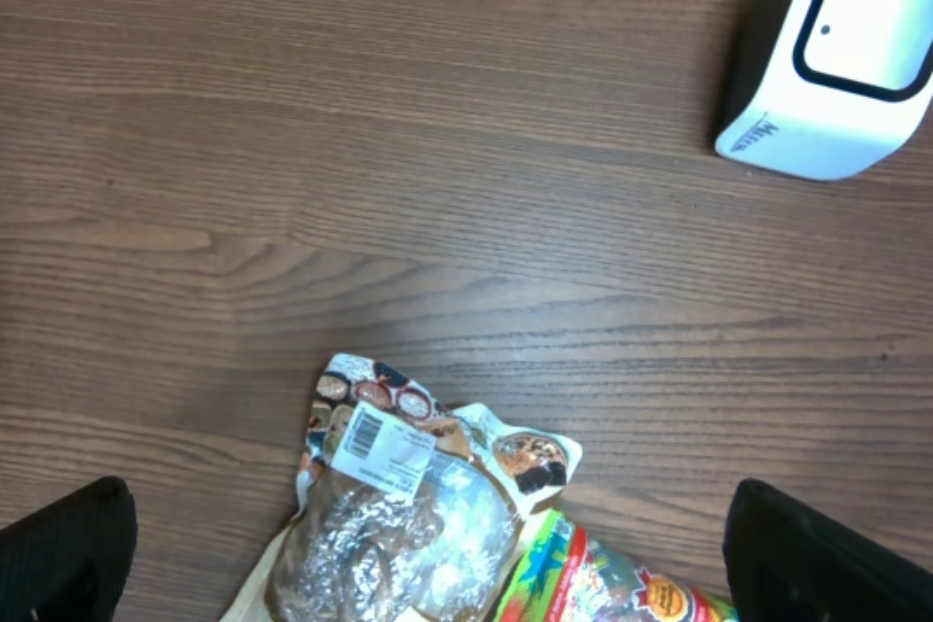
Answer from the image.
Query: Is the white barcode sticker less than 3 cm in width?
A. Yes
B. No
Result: B. No
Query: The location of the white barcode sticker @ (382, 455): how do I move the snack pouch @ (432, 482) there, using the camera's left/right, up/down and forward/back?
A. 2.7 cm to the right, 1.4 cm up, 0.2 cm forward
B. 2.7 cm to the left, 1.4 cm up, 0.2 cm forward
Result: B. 2.7 cm to the left, 1.4 cm up, 0.2 cm forward
